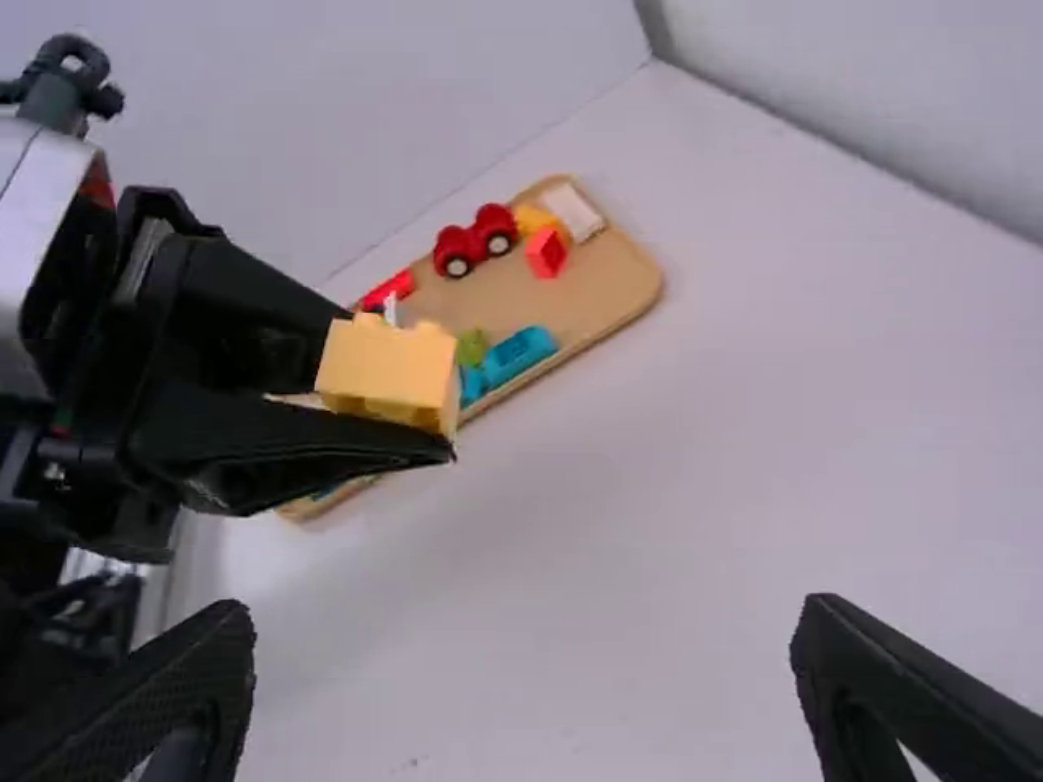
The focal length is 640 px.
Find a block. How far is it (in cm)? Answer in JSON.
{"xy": [385, 373], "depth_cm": 17.0}
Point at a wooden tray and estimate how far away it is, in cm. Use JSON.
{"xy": [610, 281], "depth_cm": 54.5}
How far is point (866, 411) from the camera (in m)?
0.365
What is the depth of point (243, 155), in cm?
70.9
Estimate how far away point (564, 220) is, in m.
0.615
